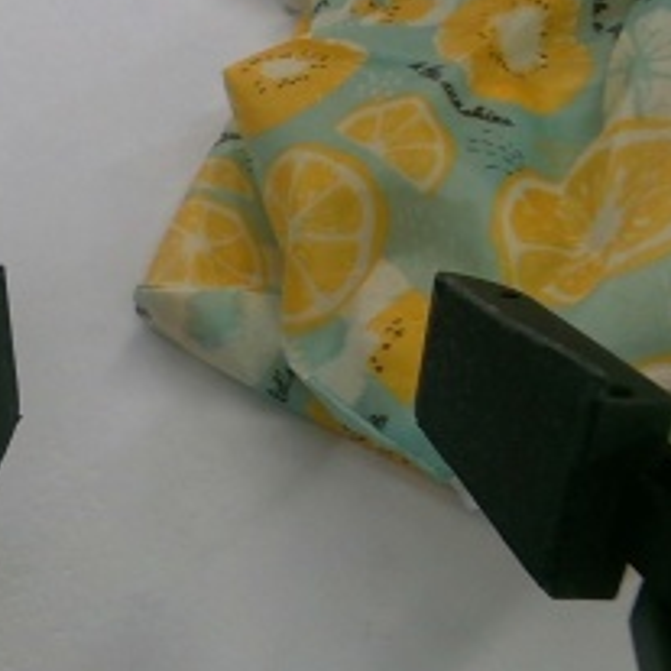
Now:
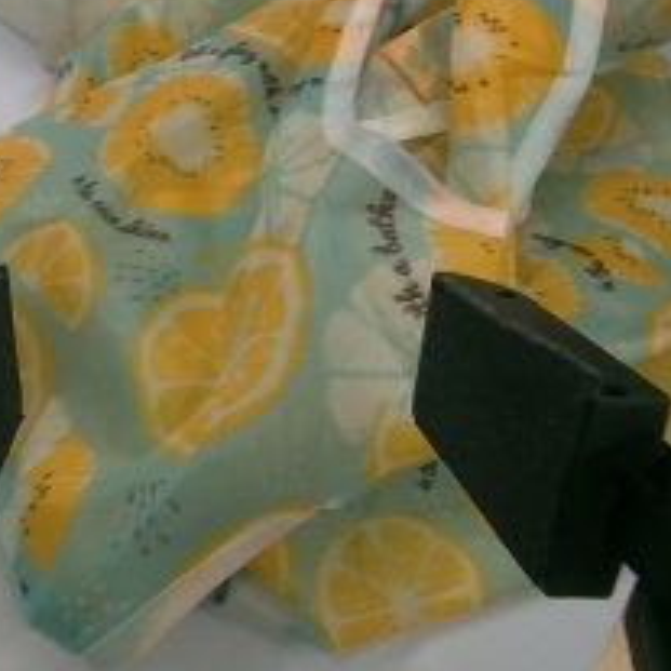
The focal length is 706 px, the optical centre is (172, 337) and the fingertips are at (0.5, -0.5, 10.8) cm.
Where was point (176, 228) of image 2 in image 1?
[514, 118]
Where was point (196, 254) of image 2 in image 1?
[533, 143]
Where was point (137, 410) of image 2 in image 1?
[497, 266]
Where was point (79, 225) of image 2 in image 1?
[427, 101]
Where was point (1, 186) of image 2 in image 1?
[324, 72]
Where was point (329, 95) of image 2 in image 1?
out of view
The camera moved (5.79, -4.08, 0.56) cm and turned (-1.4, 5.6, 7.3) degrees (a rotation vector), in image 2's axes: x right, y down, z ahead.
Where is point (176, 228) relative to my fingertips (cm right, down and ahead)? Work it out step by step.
Match in image 1: (514, 118)
Lens distortion: small
Corrected for the turn = (514, 118) rotated by (1.4, -5.6, -7.3) degrees = (405, 72)
Disparity in x = 405 - 176 = 229 px
Pixels from centre = 405 - 172 = 233 px
Depth = (focal length × move right - pixels from centre × move ahead) / disparity = (706 × 5.79 - 233 × 0.56) / 229 = (4087.74 - 130.48) / 229 = 3957.26 / 229 = 17.3 cm
Right of the camera = (x - centre x) × depth / focal length = (176 - 172) × 17.3 / 706 = 0.1 cm
Down from the camera = (y - centre y) × depth / focal length = (228 - 337) × 17.3 / 706 = -2.7 cm
Offset = (right, down, depth) - fingertips = (0.1, -2.7, 17.3) - (0.5, -0.5, 10.8) = (-0.4, -2.2, 6.5) cm
Between the fingers? no
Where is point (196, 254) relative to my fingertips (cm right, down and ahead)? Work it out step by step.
Match in image 1: (533, 143)
Lens distortion: small
Corrected for the turn = (533, 143) rotated by (1.4, -5.6, -7.3) degrees = (425, 94)
Disparity in x = 425 - 196 = 229 px
Pixels from centre = 425 - 172 = 253 px
Depth = (focal length × move right - pixels from centre × move ahead) / disparity = (706 × 5.79 - 253 × 0.56) / 229 = (4087.74 - 141.68) / 229 = 3946.06 / 229 = 17.2 cm
Right of the camera = (x - centre x) × depth / focal length = (196 - 172) × 17.2 / 706 = 0.6 cm
Down from the camera = (y - centre y) × depth / focal length = (254 - 337) × 17.2 / 706 = -2.0 cm
Offset = (right, down, depth) - fingertips = (0.6, -2.0, 17.2) - (0.5, -0.5, 10.8) = (0.1, -1.5, 6.4) cm
Between the fingers? no
